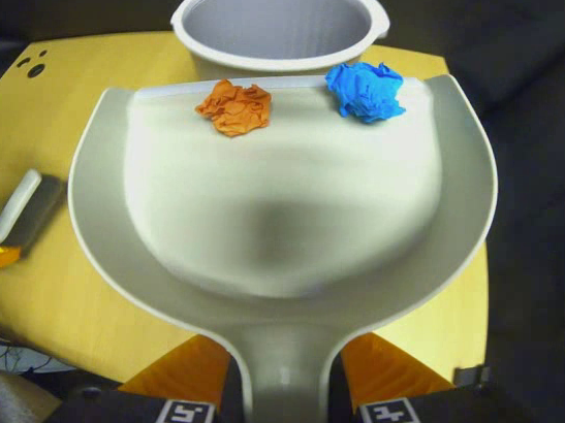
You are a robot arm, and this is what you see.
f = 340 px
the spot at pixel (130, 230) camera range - 6 inches
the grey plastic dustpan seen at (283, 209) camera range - 7 inches
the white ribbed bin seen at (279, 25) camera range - 17 inches
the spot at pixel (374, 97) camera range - 7 inches
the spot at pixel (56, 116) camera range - 22 inches
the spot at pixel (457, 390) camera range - 3 inches
